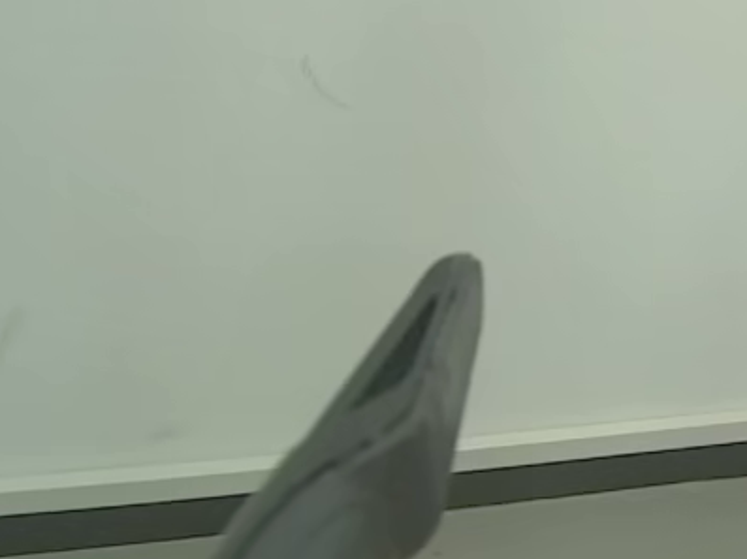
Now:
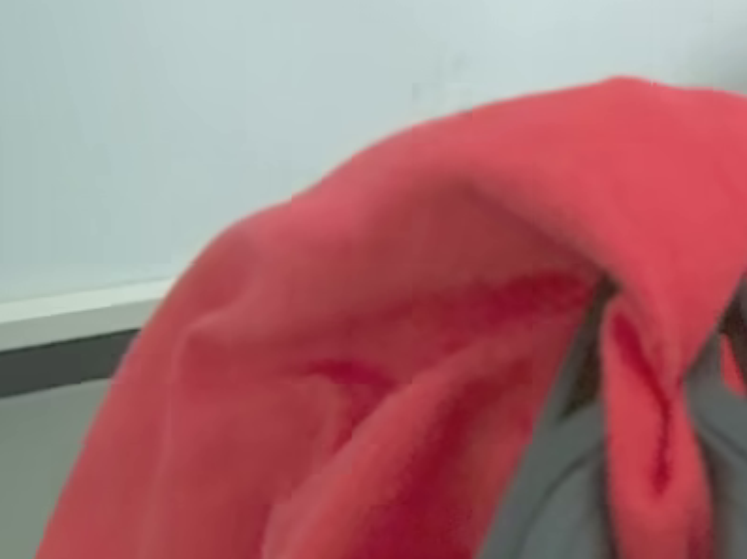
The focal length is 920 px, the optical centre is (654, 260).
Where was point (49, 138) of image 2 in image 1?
[543, 323]
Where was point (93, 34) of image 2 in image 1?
[575, 255]
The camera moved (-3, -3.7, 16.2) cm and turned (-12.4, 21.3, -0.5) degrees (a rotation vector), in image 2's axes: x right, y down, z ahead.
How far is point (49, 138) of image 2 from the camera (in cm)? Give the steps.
In image 1: (543, 323)
Lens distortion: too large to triangulate
Estimated depth ≈ 44.6 cm
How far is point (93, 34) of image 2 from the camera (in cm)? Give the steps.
In image 1: (575, 255)
Lens distortion: too large to triangulate
Estimated depth ≈ 42.6 cm
